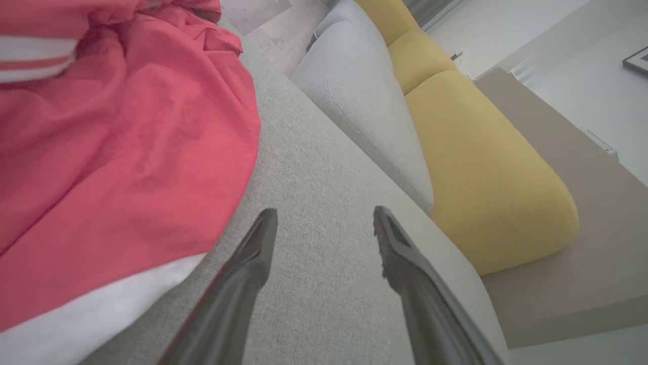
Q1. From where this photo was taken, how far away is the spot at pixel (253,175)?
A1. About 21.3 cm.

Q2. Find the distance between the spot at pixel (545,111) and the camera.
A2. About 117.7 cm.

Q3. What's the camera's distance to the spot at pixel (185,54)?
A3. About 17.4 cm.

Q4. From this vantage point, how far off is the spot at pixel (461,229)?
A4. About 79.9 cm.

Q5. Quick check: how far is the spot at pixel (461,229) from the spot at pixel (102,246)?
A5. About 88.8 cm.

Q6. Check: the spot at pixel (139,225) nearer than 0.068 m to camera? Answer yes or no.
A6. No.

